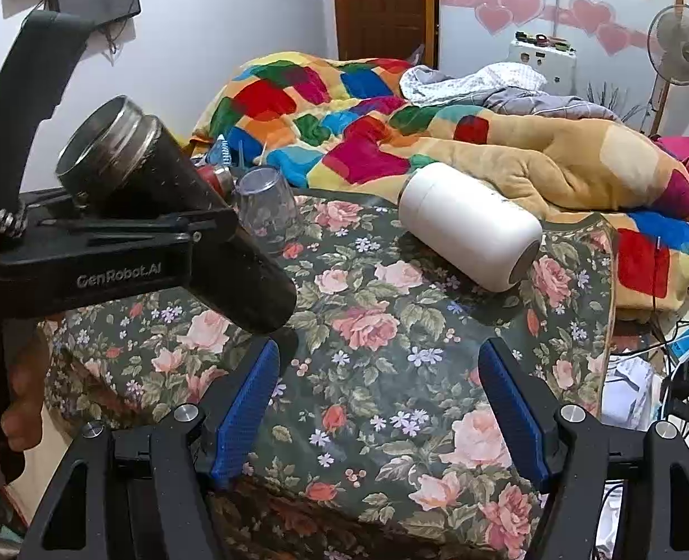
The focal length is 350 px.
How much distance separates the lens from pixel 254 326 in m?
0.265

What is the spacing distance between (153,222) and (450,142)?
0.700 m

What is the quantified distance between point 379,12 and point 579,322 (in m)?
2.839

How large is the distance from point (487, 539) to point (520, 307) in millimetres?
219

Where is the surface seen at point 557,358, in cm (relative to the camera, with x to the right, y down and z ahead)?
(22.1, 8.7, 31.1)

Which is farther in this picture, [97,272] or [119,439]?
[97,272]

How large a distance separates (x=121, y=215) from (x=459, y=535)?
0.949 ft

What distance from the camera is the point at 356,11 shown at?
2.220 metres

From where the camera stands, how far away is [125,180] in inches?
5.08

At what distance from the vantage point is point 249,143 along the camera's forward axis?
0.740m

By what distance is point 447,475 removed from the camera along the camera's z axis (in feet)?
0.735

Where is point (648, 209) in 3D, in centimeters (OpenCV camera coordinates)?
(59.1, -12.8, 47.5)

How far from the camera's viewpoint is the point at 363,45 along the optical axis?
244.0cm

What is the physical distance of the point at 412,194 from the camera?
33.6cm

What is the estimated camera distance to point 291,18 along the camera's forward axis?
199.3cm

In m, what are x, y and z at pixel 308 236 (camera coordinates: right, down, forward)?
(-0.044, -0.051, 0.416)

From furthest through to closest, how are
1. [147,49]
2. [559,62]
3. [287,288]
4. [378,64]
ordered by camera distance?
1. [559,62]
2. [147,49]
3. [378,64]
4. [287,288]

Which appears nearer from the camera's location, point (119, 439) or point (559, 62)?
point (119, 439)

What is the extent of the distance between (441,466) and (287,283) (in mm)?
185

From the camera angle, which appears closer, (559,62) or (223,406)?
(223,406)

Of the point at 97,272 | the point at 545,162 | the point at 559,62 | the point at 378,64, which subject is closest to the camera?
the point at 97,272

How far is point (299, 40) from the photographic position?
218.3cm

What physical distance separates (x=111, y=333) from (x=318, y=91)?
33.42 inches
